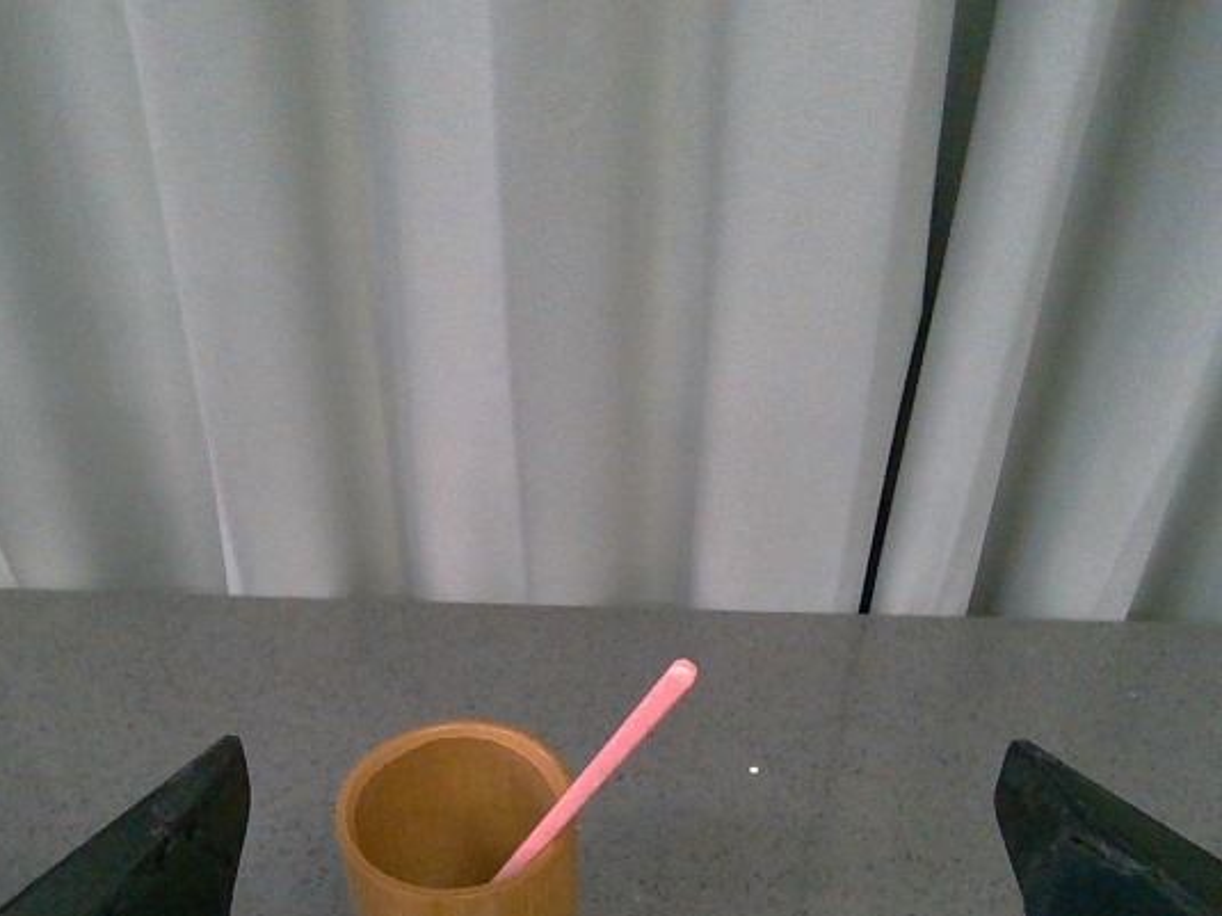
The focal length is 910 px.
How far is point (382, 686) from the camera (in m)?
0.574
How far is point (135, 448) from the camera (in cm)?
65.5
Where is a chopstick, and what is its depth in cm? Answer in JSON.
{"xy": [601, 764], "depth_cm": 26.1}
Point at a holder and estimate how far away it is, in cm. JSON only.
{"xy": [457, 912], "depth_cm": 27.6}
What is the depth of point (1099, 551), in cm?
60.7
